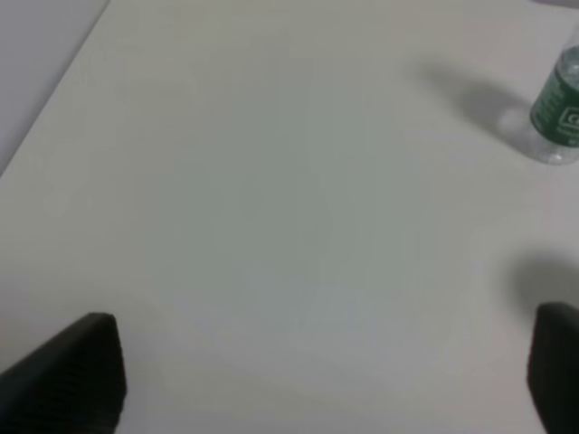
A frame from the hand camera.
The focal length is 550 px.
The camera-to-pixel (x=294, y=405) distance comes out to 33.8 centimetres.
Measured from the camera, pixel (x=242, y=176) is 45.5 centimetres away.
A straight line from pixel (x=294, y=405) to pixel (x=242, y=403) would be 3.1 centimetres long.
